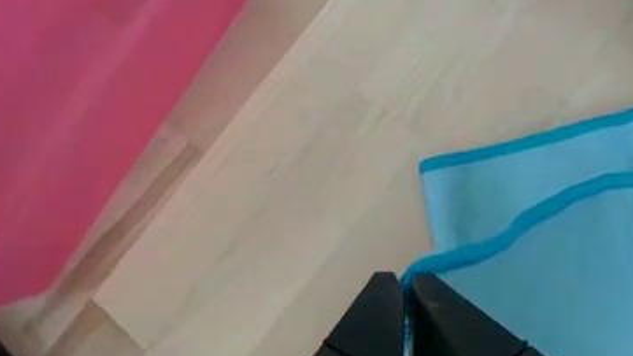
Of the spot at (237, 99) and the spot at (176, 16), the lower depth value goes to the spot at (176, 16).
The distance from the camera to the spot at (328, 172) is 30.9 cm.
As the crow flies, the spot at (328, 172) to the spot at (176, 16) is 11.0 cm.
